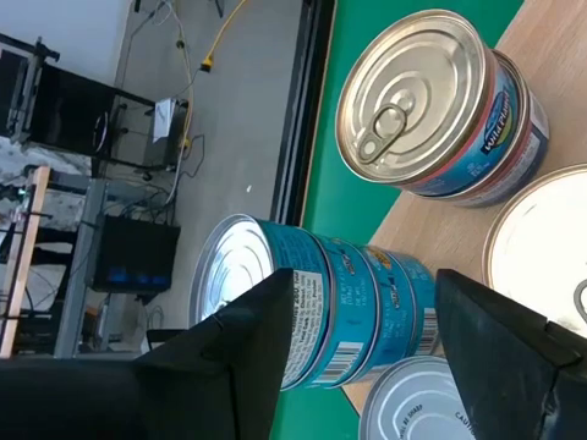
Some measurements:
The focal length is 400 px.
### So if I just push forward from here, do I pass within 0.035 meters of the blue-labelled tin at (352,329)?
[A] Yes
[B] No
B

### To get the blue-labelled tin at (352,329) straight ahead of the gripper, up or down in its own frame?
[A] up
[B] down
B

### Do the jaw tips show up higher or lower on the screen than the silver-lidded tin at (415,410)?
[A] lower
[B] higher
B

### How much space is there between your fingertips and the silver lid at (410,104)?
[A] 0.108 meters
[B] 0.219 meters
A

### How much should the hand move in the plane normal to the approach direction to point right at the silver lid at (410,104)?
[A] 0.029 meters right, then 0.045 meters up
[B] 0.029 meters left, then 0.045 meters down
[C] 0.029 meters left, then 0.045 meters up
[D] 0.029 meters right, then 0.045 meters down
A

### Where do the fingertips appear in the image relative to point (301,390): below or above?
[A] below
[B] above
B

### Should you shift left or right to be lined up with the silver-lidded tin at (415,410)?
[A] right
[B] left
A

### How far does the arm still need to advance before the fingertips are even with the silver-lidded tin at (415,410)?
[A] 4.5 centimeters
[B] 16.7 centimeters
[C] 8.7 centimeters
A

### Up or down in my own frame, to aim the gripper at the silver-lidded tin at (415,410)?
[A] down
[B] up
A

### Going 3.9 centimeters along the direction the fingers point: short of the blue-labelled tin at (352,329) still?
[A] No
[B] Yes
B

